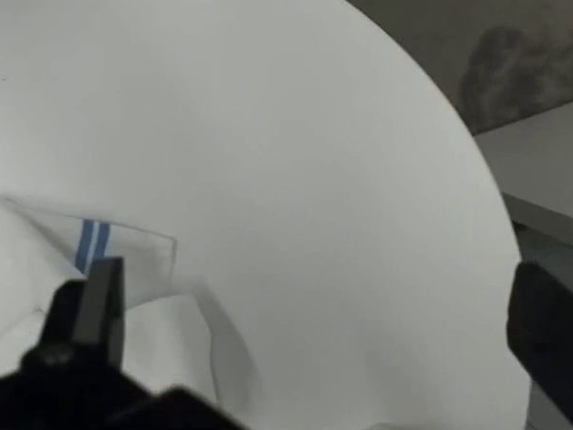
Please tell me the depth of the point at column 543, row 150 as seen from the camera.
roughly 136.6 cm
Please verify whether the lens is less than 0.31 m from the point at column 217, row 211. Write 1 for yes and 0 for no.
0
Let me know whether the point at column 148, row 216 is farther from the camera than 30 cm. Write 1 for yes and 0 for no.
1
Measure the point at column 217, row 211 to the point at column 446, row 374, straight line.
roughly 29.4 cm
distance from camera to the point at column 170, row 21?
roughly 61.4 cm
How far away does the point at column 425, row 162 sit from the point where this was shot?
roughly 69.5 cm
